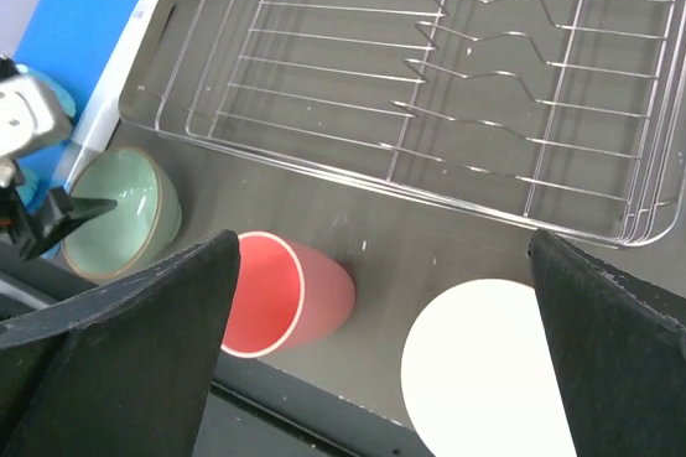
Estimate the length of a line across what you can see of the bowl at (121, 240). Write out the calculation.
Actual size ≈ 12.2 cm
Opposite edges: (68, 264), (161, 171)
Apparent size = √((161 − 68)² + (264 − 171)²) = 132 px
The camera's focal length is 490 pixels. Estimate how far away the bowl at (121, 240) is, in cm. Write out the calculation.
Distance = focal length × actual size ÷ apparent size = 490 × 12.2 ÷ 132 = 45.3 cm
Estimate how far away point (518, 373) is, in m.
0.303
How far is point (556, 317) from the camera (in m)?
0.126
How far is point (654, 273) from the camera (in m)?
0.321
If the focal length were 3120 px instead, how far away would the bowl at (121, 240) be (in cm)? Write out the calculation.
Distance = focal length × actual size ÷ apparent size = 3120 × 12.2 ÷ 132 = 288.4 cm
